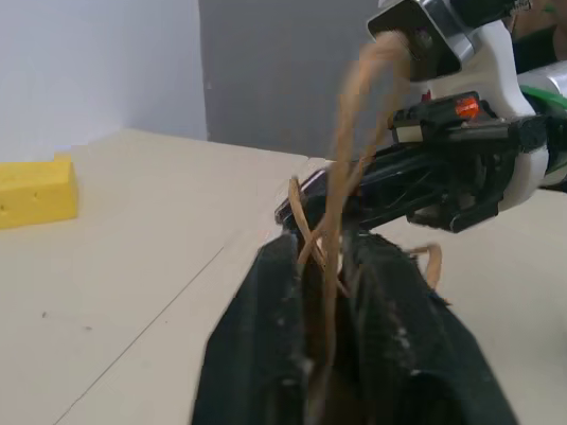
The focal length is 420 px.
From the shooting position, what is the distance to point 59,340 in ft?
1.093

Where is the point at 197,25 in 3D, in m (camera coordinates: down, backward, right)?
(-0.426, -0.956, -0.196)

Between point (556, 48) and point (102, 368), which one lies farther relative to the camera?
point (556, 48)

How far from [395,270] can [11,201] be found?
1.696ft

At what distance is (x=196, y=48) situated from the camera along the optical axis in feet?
3.187

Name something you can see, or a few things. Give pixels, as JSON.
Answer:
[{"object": "tan string handle", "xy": [360, 139]}]

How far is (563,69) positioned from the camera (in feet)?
0.662

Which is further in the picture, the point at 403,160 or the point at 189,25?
the point at 189,25

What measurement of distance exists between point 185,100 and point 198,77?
6.9 centimetres

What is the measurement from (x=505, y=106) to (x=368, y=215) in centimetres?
7.8

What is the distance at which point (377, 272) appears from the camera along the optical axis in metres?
0.073

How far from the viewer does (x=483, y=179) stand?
0.583ft

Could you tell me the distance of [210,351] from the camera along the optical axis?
0.065 meters

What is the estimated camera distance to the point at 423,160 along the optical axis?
174 millimetres

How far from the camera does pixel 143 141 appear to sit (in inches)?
29.95

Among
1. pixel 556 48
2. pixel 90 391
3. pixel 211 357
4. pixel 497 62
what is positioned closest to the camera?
pixel 211 357

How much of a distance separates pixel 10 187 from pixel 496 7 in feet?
1.650

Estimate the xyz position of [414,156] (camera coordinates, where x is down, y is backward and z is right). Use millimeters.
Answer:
(-24, -176, 55)
